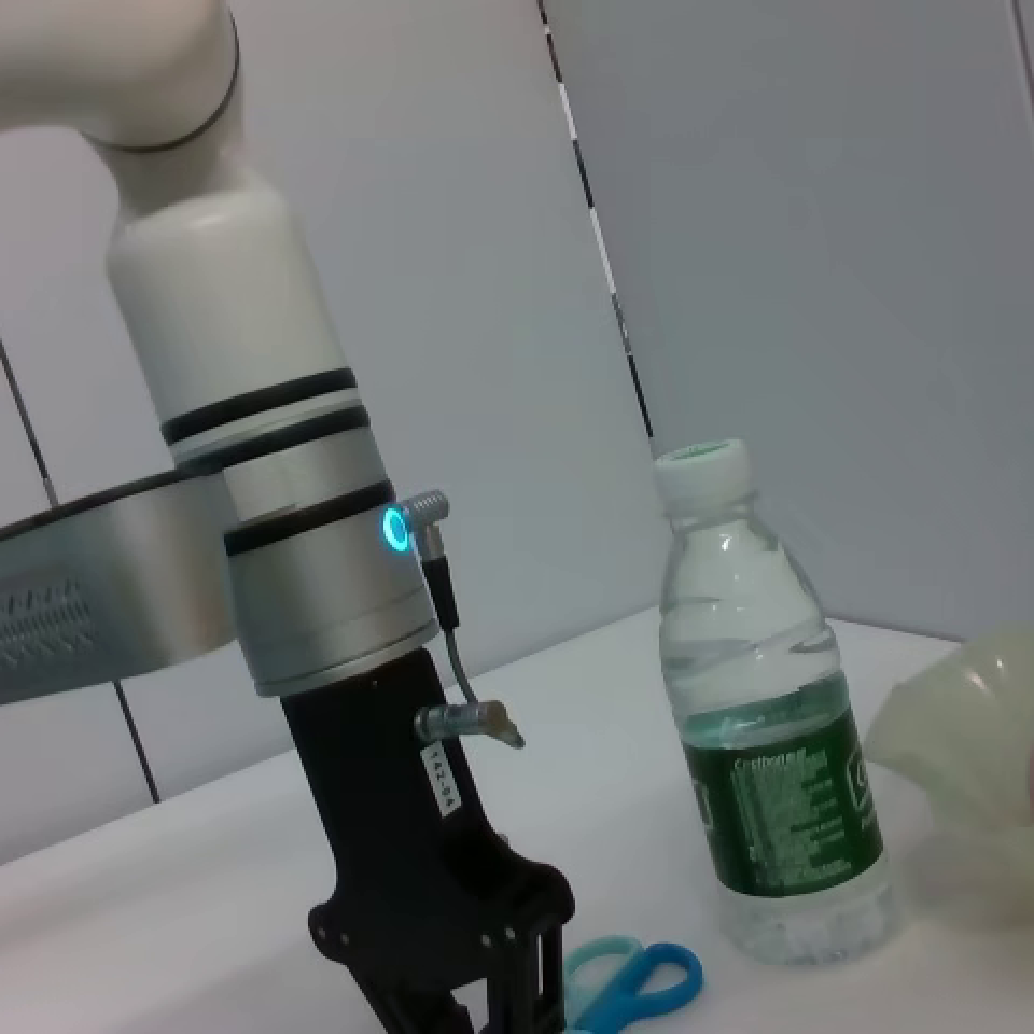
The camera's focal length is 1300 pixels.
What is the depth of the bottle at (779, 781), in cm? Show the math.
Real size ≈ 17.7 cm
Edge pixels: (698, 447), (823, 962)
Size in pixels = √((823 − 698)² + (962 − 447)²) = 530 px
Depth = focal length × real size / size in pixels = 1300 × 17.7 / 530 = 43.4 cm
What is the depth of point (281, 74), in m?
0.830
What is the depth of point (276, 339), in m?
0.360
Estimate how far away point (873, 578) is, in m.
0.768
